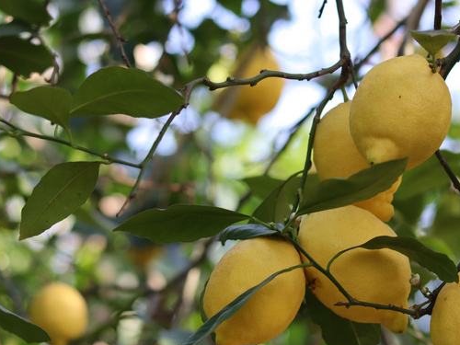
Question: What distance is the green leaf seen at x=219, y=318 from the camera at? Give it in cm. No need to be exact. Answer in JSON.
Answer: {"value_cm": 49}

Question: Depth to the ripe lemon seen at x=356, y=265, please. Give it in cm. No need to be exact. Answer in JSON.
Answer: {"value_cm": 53}

Question: What is the depth value of the spot at x=435, y=134? Give it in cm. No need to be exact. Answer in JSON.
Answer: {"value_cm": 51}

Question: Where along the depth axis is the spot at x=273, y=242, counting from the camera? Give it in cm. No need to be exact. Answer in JSON.
Answer: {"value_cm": 54}

Question: depth from camera for the spot at x=352, y=271
Give it in cm. No need to be exact. Answer in JSON.
Answer: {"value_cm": 53}

Question: Report the depth value at the spot at x=372, y=144. Give it in cm. No need to be exact. Answer in JSON.
Answer: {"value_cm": 50}

